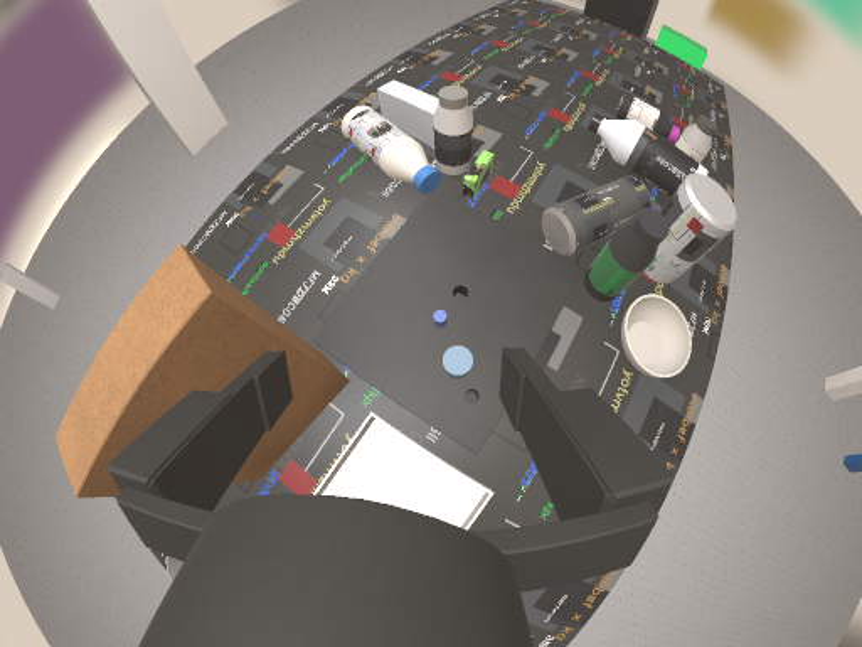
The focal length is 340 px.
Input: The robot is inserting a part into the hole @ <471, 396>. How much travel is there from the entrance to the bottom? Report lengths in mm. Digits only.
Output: 16
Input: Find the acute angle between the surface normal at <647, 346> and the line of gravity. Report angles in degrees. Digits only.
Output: 0
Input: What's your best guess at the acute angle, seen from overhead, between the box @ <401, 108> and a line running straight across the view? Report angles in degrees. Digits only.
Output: 44
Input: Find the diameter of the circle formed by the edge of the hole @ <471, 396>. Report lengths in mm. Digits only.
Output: 13
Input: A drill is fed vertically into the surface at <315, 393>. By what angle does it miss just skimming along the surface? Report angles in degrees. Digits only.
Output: 0
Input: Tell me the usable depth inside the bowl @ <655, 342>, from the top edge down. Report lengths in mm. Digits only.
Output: 29
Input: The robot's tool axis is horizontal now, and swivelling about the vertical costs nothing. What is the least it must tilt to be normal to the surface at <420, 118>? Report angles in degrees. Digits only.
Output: 1
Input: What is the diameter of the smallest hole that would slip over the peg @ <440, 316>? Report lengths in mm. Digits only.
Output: 11
